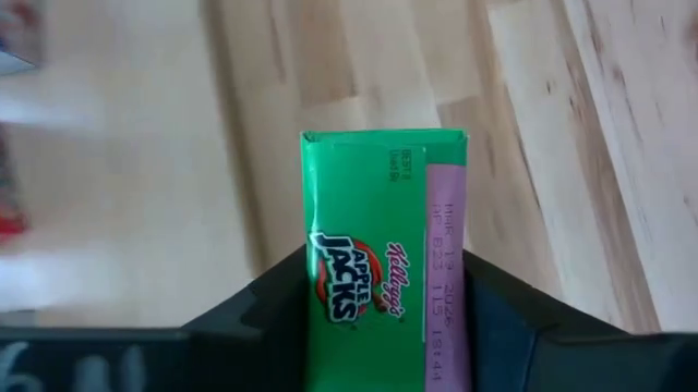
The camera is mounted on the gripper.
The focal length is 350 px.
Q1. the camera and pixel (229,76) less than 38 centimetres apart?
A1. Yes.

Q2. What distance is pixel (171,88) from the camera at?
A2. Roughly 19.3 centimetres.

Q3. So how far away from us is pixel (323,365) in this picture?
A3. Roughly 7.7 centimetres.

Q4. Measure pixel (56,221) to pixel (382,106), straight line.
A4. Roughly 20.1 centimetres.

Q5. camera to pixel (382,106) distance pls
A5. Roughly 22.1 centimetres.

